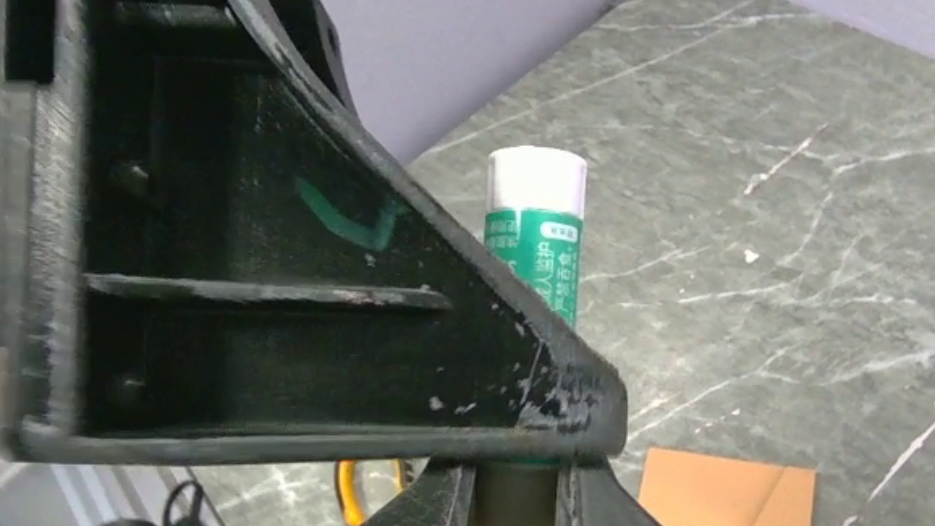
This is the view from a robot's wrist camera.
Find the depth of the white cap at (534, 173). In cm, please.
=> Roughly 13.0 centimeters.
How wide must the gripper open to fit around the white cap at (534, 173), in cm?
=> Roughly 1.1 centimeters.
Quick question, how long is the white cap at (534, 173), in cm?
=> Roughly 1.8 centimeters.
